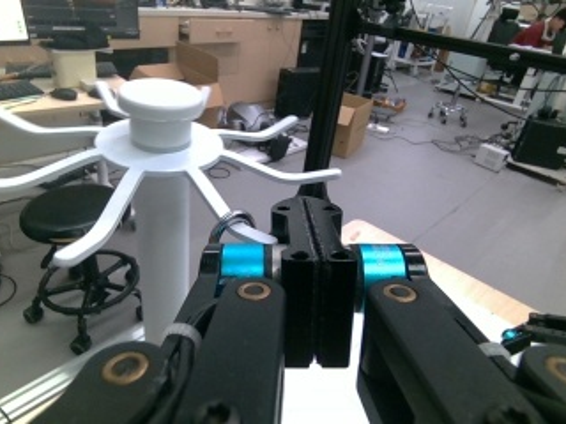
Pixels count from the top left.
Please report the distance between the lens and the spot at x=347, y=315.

3.4 inches or so.

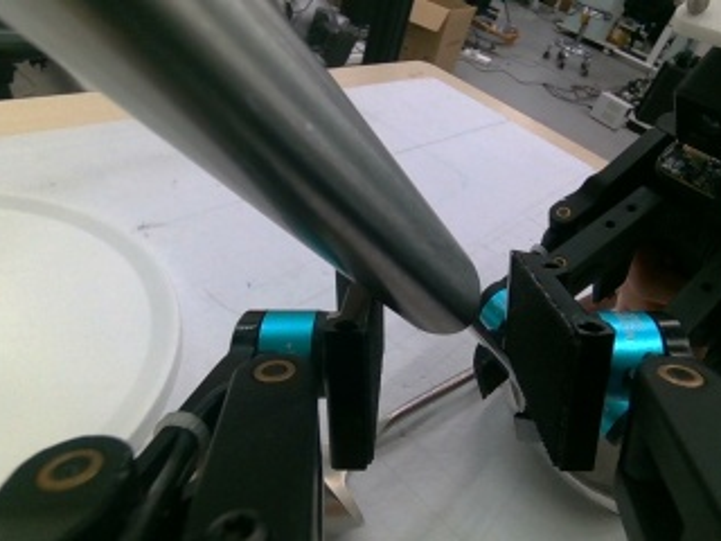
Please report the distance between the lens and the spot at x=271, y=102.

2.5 inches or so.

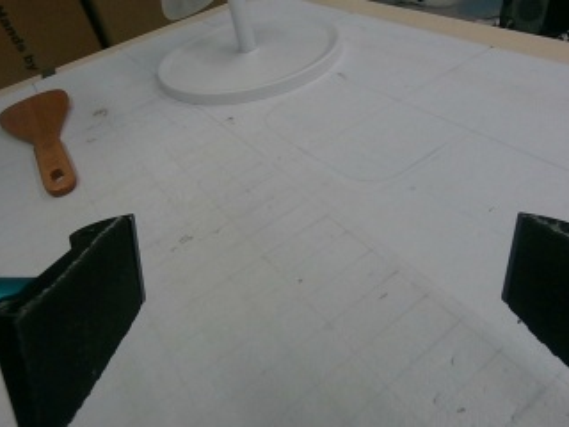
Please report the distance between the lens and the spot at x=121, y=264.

3.3 inches or so.

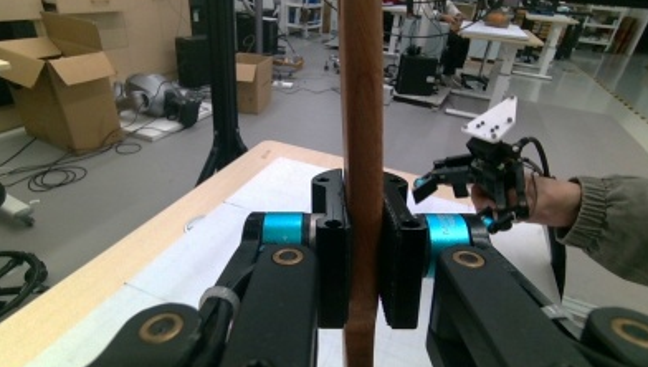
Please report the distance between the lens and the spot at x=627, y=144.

113.5 inches or so.

